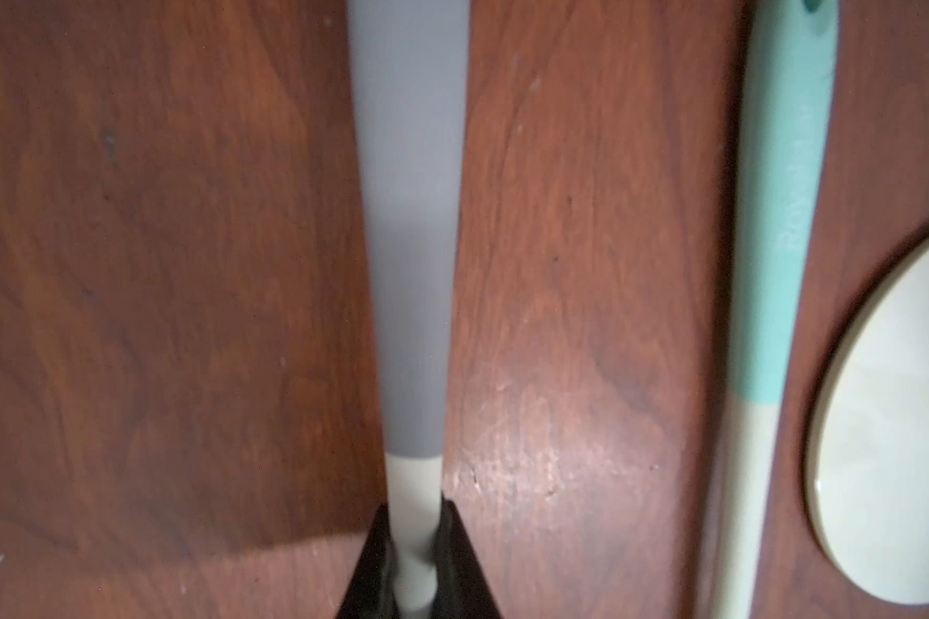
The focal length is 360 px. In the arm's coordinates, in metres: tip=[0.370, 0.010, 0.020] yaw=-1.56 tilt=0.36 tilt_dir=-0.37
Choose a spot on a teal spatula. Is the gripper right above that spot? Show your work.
Teal spatula: pixel (779, 205)
Where the gripper would land: (413, 494)
Error right in the picture ≈ 0.093 m
Error up in the picture ≈ 0.076 m
Picture right, in the arm's axes = (cos(yaw), sin(yaw)) = (cos(-1.56), sin(-1.56)) = (0.011, -1.000)
Picture up, in the arm's axes = (-sin(yaw), cos(yaw)) = (1.000, 0.011)
Move = error right × picture right + error up × picture up = 0.093 × (0.011, -1.000) + 0.076 × (1.000, 0.011) = (0.077, -0.092) m
Target = tip + move = (0.370, 0.010) + (0.077, -0.092) = (0.447, -0.082) m
Length of the move = √(0.077² + (-0.092)²) = 0.120 m
Lined up (within 0.02 m)? 0.120 ≥ 0.02, so no
